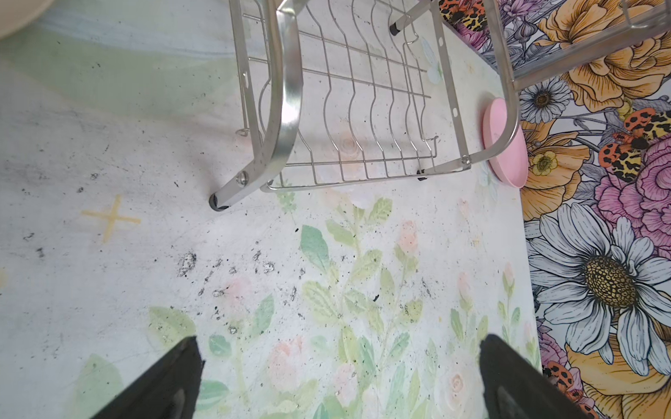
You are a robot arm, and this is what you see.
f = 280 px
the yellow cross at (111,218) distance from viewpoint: 20.8 centimetres
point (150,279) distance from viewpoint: 21.8 centimetres
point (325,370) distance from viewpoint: 30.1 centimetres
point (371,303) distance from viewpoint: 35.0 centimetres
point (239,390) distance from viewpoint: 24.8 centimetres
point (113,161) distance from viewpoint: 21.1 centimetres
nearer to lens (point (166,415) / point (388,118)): Point (166,415)
